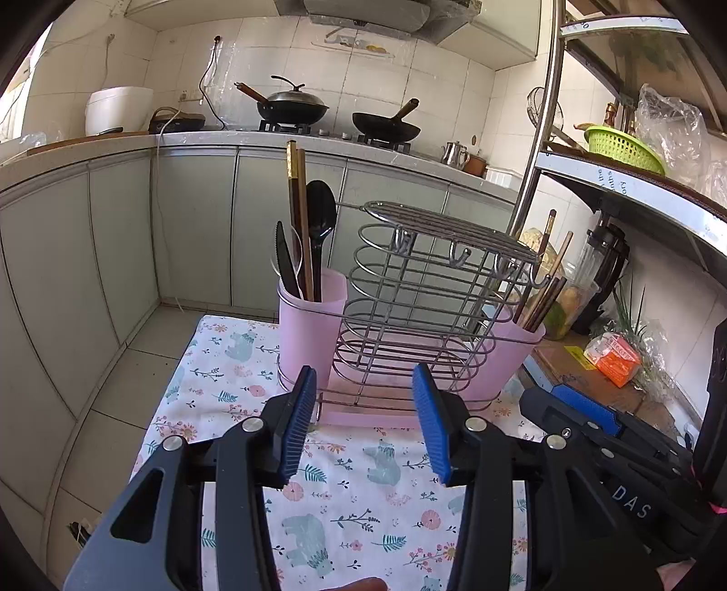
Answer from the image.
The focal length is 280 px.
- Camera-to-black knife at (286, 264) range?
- 0.219 metres
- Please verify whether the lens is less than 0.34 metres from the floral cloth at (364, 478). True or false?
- True
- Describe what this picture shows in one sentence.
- A gripper with two blue-tipped jaws faces a metal rack with pink utensil cups on a floral cloth in a kitchen, with pans on a stove along the back counter.
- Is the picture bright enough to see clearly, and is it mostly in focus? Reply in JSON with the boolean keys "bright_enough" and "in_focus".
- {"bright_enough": true, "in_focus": true}
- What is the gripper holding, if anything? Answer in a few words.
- Nothing, its jaws are open.
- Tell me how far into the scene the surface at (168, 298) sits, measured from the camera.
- 1.052 metres
